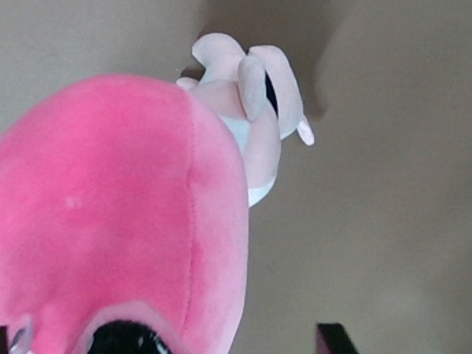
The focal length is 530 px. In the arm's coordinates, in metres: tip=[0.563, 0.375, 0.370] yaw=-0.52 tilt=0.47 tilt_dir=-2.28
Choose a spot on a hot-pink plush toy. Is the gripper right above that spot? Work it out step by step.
Hot-pink plush toy: pixel (92, 233)
Going straight down, the gripper lands at: (165, 317)
Offset right in the image ~ -0.026 m
Offset up in the image ~ 0.019 m
Image right, in the arm's axes = (cos(yaw), sin(yaw)) = (cos(-0.52), sin(-0.52)) = (0.868, -0.497)
Image up, in the arm's axes = (-sin(yaw), cos(yaw)) = (0.497, 0.868)
Move = offset right * image right + offset up * image up = -0.026 * (0.868, -0.497) + 0.019 * (0.497, 0.868) = (-0.013, 0.029) m
New position = tip + move = (0.563, 0.375) + (-0.013, 0.029) = (0.550, 0.404) m
Distance to move = sqrt((-0.013)**2 + 0.029**2) = 0.032 m
Lined up (within 0.02 m)? 0.032 >= 0.02, so no
